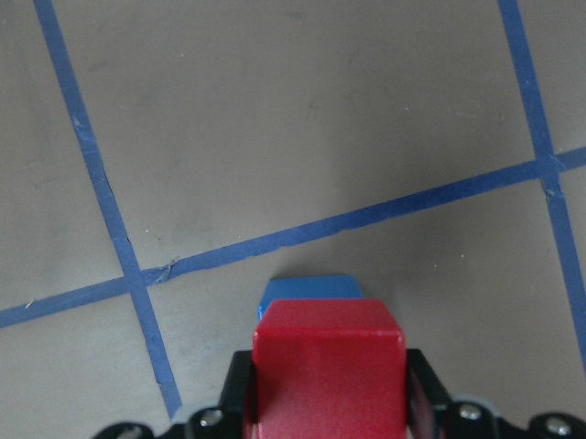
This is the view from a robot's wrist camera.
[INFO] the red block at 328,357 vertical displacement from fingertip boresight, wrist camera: 12 millimeters up
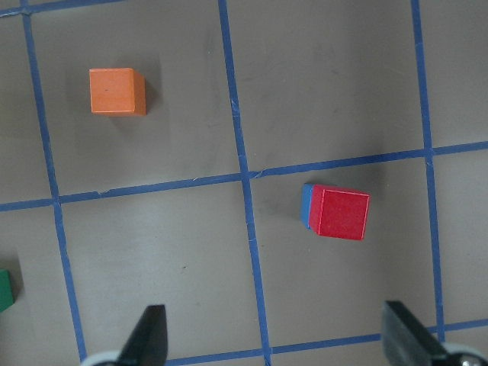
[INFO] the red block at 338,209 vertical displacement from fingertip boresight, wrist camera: 9 millimeters up
